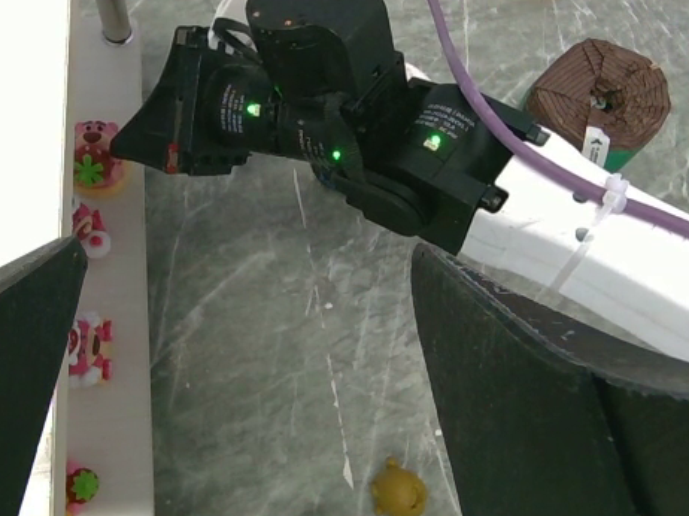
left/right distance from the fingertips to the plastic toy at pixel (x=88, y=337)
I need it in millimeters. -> Left: 119 mm
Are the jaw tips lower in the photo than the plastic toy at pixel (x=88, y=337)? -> No
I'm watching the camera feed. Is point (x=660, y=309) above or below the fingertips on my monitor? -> Below
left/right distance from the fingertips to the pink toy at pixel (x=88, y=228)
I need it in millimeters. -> Left: 133 mm
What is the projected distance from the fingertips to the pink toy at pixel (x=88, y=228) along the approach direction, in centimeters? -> 17.3 cm
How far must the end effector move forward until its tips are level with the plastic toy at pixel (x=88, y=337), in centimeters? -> 9.1 cm
